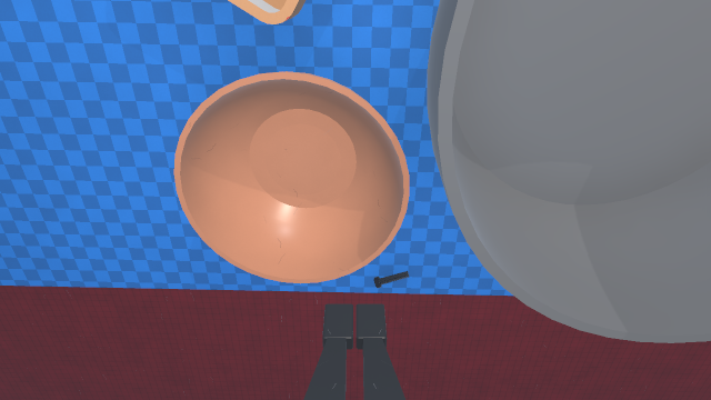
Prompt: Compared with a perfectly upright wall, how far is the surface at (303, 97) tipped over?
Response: about 46°

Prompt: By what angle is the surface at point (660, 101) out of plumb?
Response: about 90°

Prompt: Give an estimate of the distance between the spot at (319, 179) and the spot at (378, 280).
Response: about 8.6 cm

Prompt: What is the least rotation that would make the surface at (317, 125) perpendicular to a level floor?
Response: about 86°

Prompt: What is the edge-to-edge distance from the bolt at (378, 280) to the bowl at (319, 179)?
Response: about 5.0 cm

